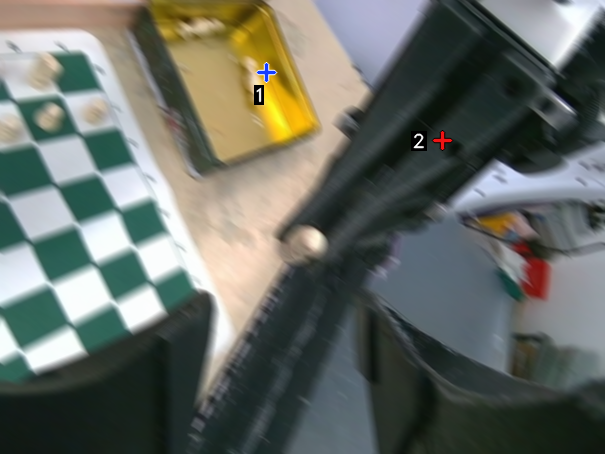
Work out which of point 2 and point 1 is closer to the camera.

point 2

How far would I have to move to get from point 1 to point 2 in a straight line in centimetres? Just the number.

40.8

